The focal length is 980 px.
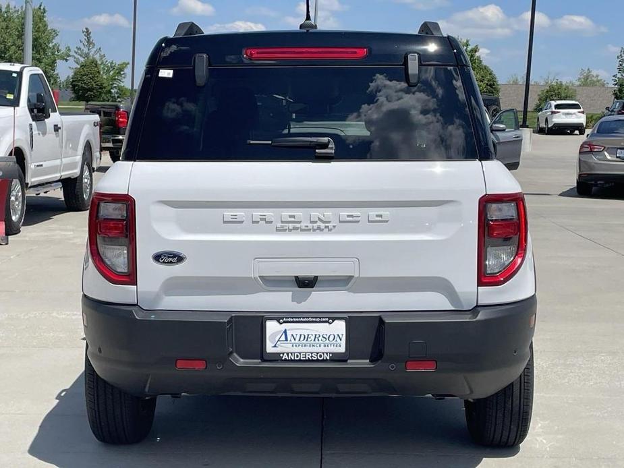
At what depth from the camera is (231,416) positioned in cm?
527

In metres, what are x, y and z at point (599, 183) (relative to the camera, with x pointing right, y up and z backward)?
(5.82, 1.02, -19.80)

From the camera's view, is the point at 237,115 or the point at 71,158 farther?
the point at 71,158

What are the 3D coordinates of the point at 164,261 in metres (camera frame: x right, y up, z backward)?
(-0.61, -0.12, -4.02)

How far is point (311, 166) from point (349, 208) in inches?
9.5

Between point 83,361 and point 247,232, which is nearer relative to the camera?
point 247,232

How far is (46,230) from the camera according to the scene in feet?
41.8

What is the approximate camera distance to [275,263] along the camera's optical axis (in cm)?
400

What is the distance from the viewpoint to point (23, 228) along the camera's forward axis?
12891 mm

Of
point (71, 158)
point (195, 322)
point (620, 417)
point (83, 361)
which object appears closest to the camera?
point (195, 322)

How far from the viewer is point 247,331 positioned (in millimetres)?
4016

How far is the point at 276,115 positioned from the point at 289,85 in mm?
155

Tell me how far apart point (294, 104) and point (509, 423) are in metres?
1.79

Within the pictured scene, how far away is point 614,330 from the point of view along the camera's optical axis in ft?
24.2

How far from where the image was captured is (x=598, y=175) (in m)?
17.8

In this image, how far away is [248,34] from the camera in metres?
4.32

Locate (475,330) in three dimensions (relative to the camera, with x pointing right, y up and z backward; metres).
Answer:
(0.67, -0.40, -3.99)

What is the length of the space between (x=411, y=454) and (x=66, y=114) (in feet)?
35.3

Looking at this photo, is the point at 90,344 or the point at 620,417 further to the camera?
the point at 620,417

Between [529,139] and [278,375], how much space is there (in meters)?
33.6

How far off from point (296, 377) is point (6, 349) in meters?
3.24

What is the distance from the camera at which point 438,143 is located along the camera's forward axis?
163 inches

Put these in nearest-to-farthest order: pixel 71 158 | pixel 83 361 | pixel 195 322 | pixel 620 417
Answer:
pixel 195 322, pixel 620 417, pixel 83 361, pixel 71 158
